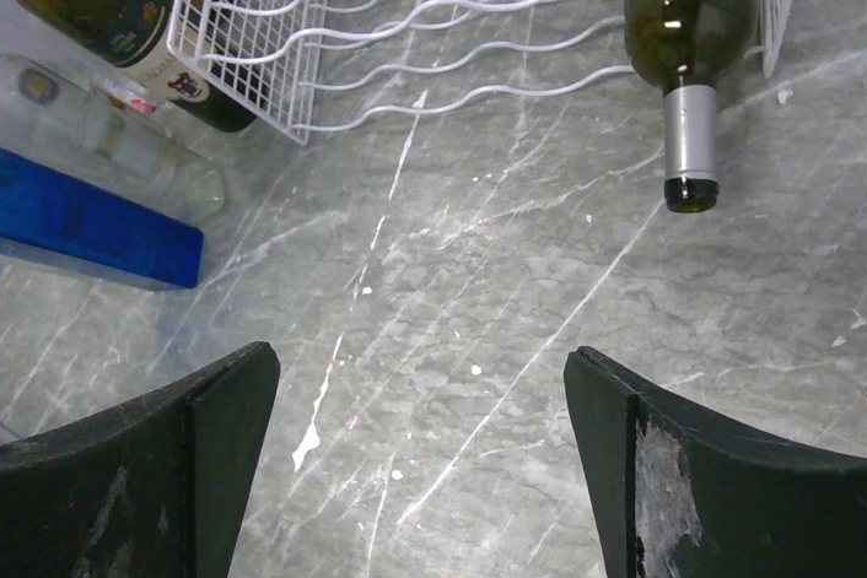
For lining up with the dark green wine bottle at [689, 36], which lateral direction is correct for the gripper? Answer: Right
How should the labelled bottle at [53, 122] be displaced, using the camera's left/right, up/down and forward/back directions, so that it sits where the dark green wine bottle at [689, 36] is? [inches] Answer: 18.0 inches to the right, then 0.4 inches up, then 4.7 inches back
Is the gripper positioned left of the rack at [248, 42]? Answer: No
